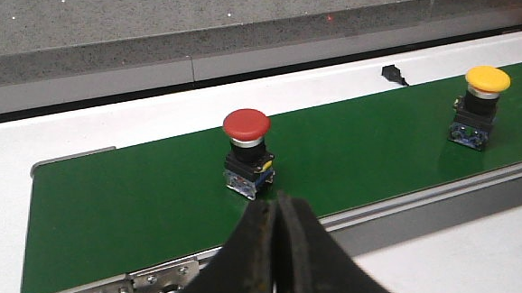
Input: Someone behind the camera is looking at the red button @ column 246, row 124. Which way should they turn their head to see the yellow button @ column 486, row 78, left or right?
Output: right
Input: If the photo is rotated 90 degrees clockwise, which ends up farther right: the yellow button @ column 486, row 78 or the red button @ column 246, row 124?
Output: the yellow button
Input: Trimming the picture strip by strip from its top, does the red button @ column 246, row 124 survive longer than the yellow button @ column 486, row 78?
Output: yes
